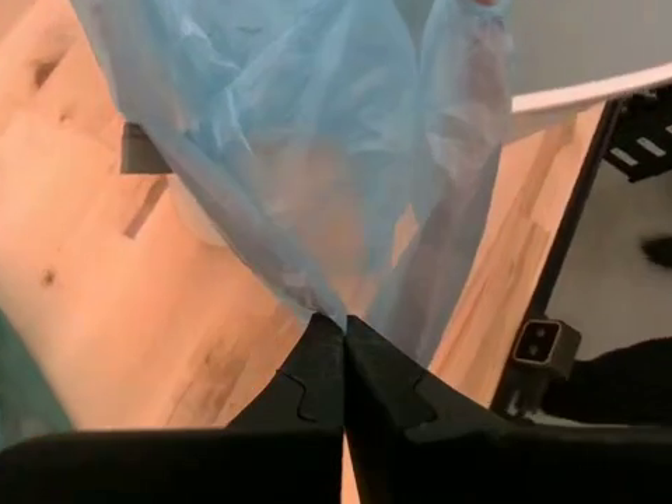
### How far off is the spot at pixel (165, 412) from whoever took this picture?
35.7cm

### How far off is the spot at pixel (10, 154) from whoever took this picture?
34.6cm

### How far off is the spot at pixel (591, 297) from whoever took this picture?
132.3cm

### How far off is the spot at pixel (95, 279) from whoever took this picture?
35.4cm

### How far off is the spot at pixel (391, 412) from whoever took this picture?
6.4cm

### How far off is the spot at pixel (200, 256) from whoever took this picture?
38.3cm

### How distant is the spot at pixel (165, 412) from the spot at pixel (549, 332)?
35.1cm

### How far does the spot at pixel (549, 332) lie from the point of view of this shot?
43.7cm

